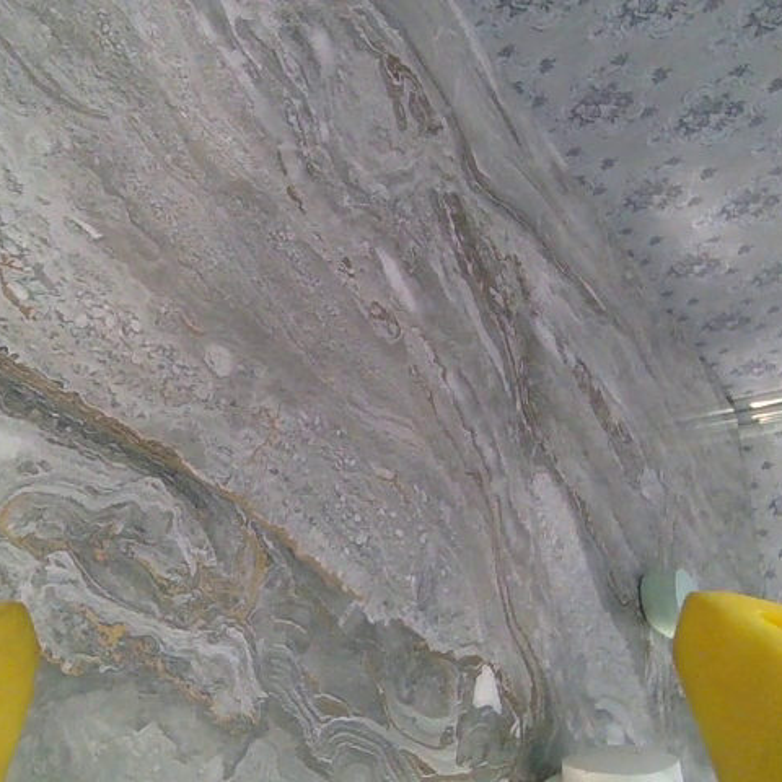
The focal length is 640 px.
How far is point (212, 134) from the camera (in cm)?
22.2
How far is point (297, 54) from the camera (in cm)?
27.1
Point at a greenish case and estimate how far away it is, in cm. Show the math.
Pixel: (660, 600)
Edge pixels: (648, 624), (677, 568)
Span in the image = √((677 − 648)² + (624 − 568)²) = 63 px
Actual span ≈ 4.1 cm
Distance = focal length × actual span / span in the image = 640 × 4.1 / 63 = 41.7 cm
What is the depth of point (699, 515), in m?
0.57
